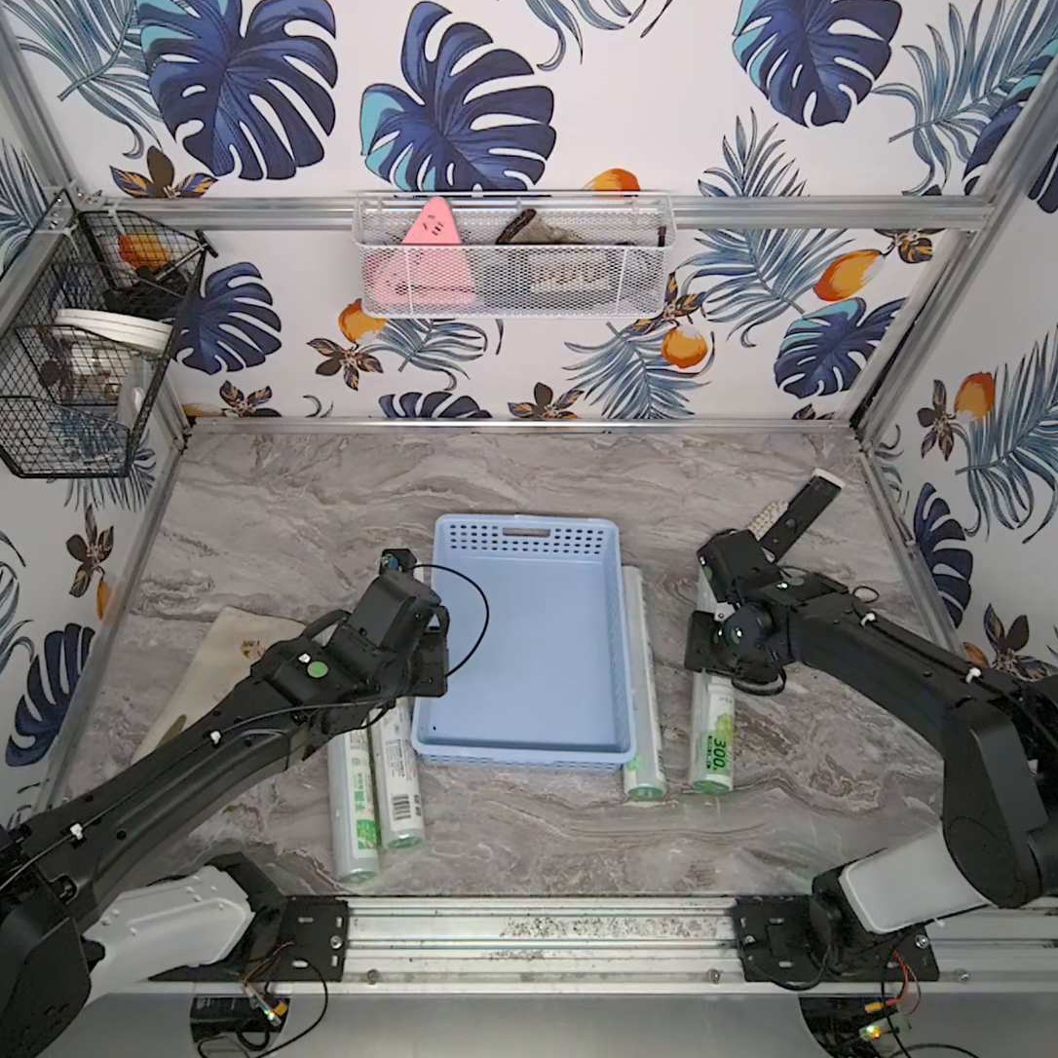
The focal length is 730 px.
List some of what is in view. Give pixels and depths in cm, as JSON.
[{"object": "pink triangular item", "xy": [428, 269], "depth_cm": 88.5}]
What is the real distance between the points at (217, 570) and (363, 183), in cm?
57.5
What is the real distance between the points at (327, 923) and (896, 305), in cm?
113.9
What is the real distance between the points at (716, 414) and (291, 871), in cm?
96.7
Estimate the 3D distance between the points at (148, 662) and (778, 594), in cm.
79.7
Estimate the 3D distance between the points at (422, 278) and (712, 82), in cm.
40.9
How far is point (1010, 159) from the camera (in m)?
0.905
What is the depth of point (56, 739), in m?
0.942
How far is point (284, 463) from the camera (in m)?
1.182
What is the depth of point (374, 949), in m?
0.770
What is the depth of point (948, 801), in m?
0.483
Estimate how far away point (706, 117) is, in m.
0.885
